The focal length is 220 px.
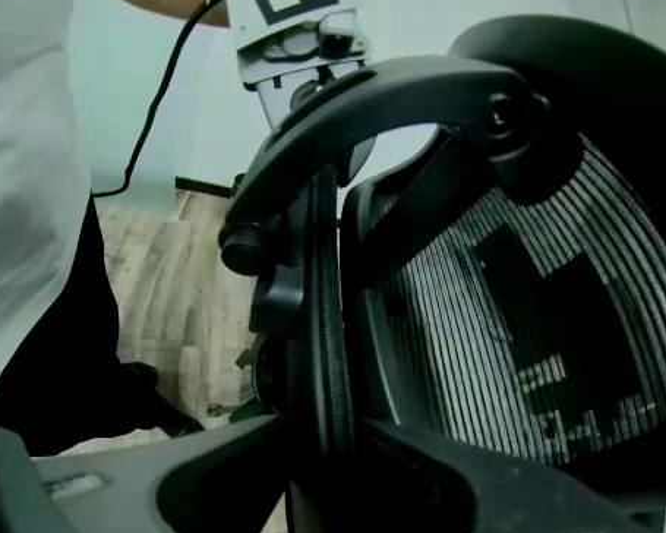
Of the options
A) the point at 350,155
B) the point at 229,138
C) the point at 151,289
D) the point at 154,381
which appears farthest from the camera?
the point at 229,138

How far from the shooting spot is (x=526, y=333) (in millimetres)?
739

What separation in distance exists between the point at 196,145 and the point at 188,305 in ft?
3.647

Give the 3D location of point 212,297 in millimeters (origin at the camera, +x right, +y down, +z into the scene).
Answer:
(-684, 163, 1148)

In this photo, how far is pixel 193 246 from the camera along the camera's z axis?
1291 millimetres

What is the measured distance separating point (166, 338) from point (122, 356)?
0.236 meters

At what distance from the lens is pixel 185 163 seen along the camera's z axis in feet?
4.588

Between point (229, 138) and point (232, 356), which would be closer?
point (232, 356)

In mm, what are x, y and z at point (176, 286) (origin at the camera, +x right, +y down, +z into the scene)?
(-883, 84, 1080)

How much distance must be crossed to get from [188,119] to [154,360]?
1479 millimetres

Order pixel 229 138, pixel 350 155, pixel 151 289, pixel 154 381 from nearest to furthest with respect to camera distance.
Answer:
pixel 350 155, pixel 154 381, pixel 151 289, pixel 229 138

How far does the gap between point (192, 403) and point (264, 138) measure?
1.632 metres

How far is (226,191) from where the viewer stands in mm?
1641

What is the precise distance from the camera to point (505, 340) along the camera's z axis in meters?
0.756

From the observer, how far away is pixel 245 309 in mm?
1198

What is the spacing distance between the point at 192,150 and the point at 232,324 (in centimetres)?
125.7

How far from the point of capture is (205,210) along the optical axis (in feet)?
5.011

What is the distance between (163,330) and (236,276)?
0.541m

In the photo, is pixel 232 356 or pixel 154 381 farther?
pixel 232 356

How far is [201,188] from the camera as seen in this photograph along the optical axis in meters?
1.574

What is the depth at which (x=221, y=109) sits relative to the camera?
3.934ft

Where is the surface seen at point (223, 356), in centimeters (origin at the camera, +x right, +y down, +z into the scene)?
(-56.0, 44.4, 97.8)

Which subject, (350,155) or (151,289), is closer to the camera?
(350,155)
